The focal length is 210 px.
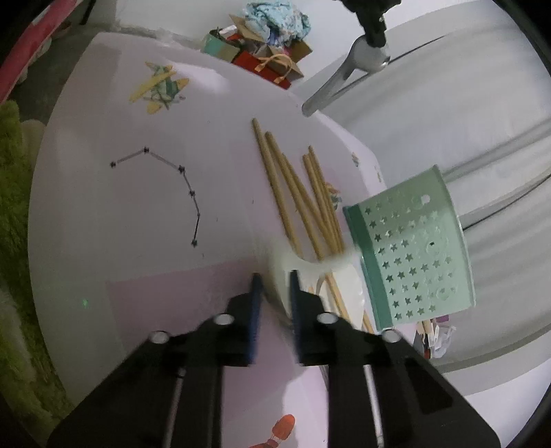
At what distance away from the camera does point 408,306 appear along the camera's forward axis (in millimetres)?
244

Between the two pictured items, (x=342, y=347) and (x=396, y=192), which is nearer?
(x=342, y=347)

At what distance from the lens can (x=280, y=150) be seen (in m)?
0.201

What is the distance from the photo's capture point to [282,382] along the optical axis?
114mm

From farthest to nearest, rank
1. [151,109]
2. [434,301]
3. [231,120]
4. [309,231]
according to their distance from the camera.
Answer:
1. [434,301]
2. [309,231]
3. [231,120]
4. [151,109]

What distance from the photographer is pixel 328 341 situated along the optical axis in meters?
0.068

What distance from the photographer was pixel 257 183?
0.537 ft

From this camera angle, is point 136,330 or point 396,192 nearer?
point 136,330

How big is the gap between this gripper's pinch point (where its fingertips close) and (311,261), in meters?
0.061

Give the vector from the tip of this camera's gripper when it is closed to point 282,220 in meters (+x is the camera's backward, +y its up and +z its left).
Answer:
(-0.042, 0.043, -0.007)

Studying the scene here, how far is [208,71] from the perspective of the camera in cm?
16.6

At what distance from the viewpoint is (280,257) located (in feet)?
0.492

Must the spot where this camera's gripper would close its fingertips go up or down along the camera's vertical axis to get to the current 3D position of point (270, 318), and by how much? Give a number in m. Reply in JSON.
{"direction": "down", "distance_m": 0.021}

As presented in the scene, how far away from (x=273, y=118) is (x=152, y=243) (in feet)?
0.655

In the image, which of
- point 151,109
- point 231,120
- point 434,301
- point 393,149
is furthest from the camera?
point 393,149

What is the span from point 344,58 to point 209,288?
1352mm

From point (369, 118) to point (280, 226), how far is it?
1.226 m

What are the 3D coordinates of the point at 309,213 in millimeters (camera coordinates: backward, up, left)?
(-205, 15, -35)

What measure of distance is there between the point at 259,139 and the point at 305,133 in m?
0.121

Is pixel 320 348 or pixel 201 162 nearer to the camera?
pixel 320 348

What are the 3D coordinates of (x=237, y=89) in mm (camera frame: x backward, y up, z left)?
(-191, 150, 39)

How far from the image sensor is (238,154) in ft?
0.518

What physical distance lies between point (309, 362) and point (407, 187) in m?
0.265

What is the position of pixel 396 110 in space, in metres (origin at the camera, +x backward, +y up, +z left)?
(-0.927, 0.677, -0.706)

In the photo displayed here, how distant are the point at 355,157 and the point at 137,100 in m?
0.476

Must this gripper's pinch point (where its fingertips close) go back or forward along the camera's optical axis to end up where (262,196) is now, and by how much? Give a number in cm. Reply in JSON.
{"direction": "forward", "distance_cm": 3.3}

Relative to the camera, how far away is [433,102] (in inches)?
30.54
